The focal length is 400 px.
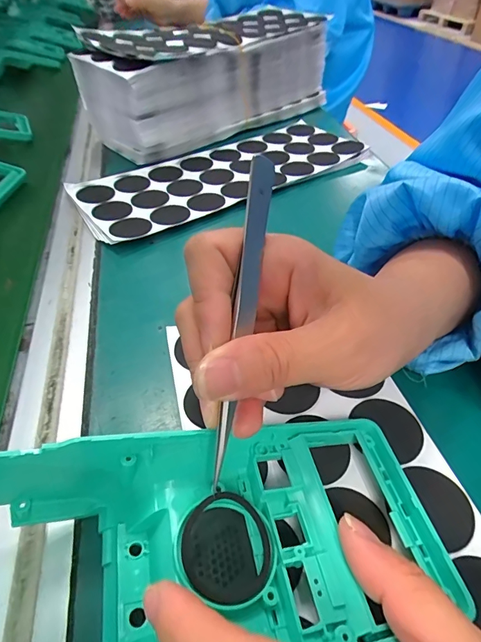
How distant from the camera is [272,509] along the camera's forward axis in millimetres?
157

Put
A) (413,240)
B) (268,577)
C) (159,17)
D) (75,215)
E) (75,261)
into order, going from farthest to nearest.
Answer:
(159,17)
(75,215)
(75,261)
(413,240)
(268,577)

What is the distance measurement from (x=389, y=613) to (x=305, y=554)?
0.03m

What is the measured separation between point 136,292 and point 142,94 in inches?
8.59

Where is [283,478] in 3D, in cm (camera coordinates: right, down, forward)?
(1.9, 7.1, 18.0)

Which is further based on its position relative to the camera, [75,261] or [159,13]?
[159,13]

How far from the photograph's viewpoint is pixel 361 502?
0.565 feet

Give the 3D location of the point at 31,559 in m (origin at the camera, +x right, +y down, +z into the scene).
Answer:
(-0.086, 0.098, 0.165)

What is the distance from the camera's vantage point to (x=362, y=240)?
23.8 centimetres

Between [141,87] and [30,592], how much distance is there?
397 mm

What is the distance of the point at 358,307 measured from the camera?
5.93 inches

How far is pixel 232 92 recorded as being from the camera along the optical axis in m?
0.47

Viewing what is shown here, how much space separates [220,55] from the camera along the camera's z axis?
0.42 meters

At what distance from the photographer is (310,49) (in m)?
0.52

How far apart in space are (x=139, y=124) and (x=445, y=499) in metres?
0.41

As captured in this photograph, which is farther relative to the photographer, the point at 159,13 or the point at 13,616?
the point at 159,13

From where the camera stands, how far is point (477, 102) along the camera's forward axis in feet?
0.82

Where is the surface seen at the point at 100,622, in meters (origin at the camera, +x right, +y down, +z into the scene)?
(-0.052, 0.111, 0.148)

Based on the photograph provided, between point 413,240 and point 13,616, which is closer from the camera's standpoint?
point 13,616

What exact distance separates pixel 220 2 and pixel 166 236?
908 mm

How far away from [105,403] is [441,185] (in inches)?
8.27

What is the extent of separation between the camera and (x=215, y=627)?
4.05 inches

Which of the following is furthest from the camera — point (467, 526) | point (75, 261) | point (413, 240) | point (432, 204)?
point (75, 261)
